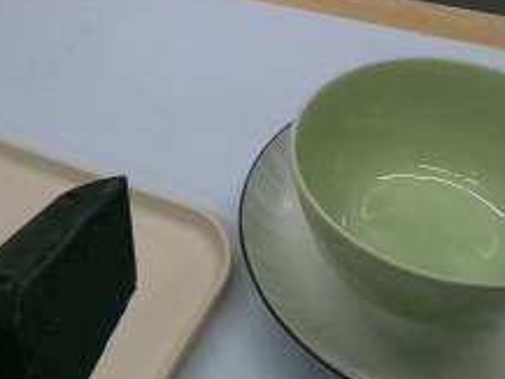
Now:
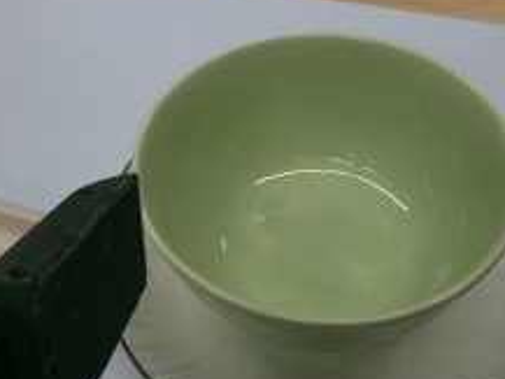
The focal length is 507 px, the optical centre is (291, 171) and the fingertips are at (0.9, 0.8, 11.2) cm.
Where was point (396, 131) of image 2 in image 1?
[500, 147]
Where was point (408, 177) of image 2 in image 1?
out of view
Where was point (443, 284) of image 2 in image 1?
out of view
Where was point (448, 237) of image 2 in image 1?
out of view
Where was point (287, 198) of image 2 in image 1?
[394, 198]
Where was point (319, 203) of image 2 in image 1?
[423, 205]
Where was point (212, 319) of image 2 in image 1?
[332, 288]
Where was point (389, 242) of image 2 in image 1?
[487, 243]
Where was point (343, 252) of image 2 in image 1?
[444, 248]
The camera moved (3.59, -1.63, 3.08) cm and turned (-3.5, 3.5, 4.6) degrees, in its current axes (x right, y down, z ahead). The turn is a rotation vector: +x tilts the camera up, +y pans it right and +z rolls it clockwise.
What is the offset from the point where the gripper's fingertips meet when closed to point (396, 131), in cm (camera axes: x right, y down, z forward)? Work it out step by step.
In image 1: (500, 147)
Lens distortion: small
Corrected for the turn = (500, 147) rotated by (3.5, -3.5, -4.6) degrees = (462, 102)
Parallax in x = 462 - 396 = 66 px
Pixels from centre = 462 - 291 = 171 px
Depth = (focal length * move right - pixels from centre * move ahead) / parallax = (507 * 3.59 - 171 * 3.08) / 66 = (1820.13 - 526.68) / 66 = 1293.45 / 66 = 19.6 cm
Right of the camera = (x - centre x) * depth / focal length = (396 - 291) * 19.6 / 507 = 4.1 cm
Down from the camera = (y - centre y) * depth / focal length = (131 - 171) * 19.6 / 507 = -1.5 cm
From the fingertips = (right, down, depth) - fingertips = (4.1, -1.5, 19.6) - (0.9, 0.8, 11.2) = (3.2, -2.3, 8.4) cm
If I closed now, would that point be between the fingertips? no
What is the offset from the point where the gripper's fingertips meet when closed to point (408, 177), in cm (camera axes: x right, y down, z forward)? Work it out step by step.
In image 1: out of view, so can't triangulate
Depth by eye ~ 20.3 cm
Right of the camera = (x - centre x) * depth / focal length = (408 - 291) * 20.3 / 507 = 4.7 cm
Down from the camera = (y - centre y) * depth / focal length = (177 - 171) * 20.3 / 507 = 0.2 cm
From the fingertips = (right, down, depth) - fingertips = (4.7, 0.2, 20.3) - (0.9, 0.8, 11.2) = (3.8, -0.6, 9.1) cm
If I closed now, would that point be between the fingertips? no
